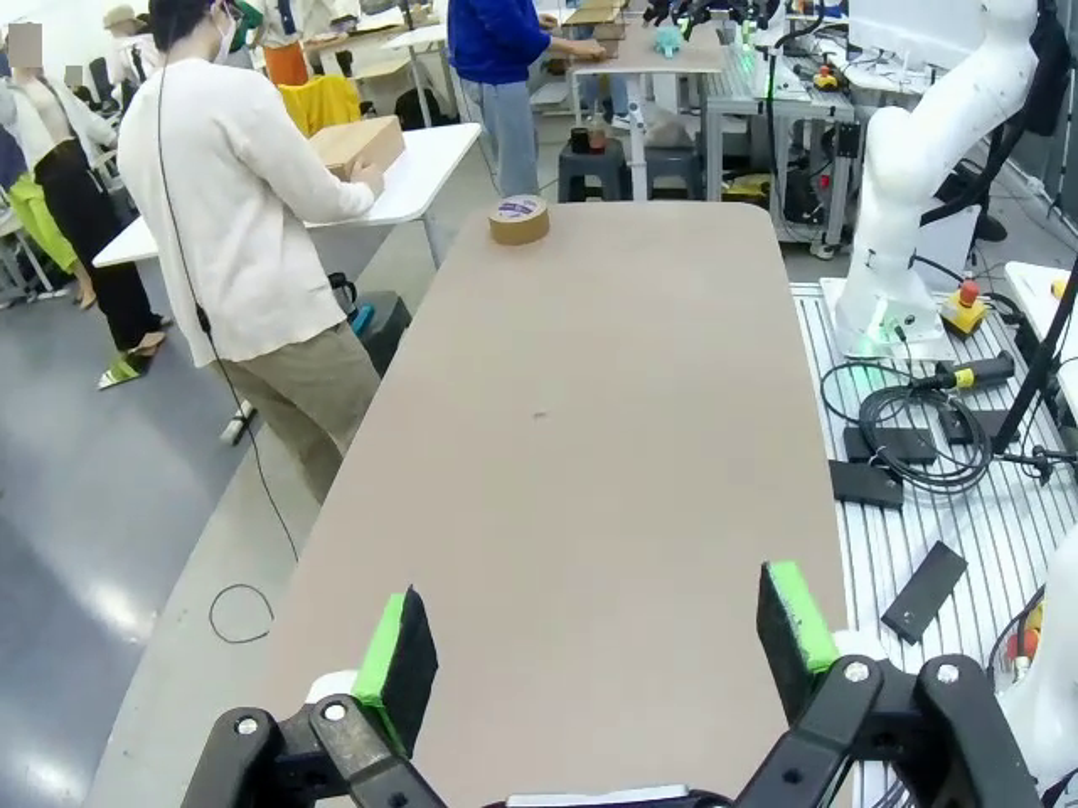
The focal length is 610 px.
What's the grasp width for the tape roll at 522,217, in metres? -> Probably around 0.104 metres.
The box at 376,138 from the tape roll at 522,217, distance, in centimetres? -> roughly 61.0 centimetres
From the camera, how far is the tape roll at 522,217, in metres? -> Around 1.048 metres.
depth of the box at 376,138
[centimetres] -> Roughly 139.3 centimetres.
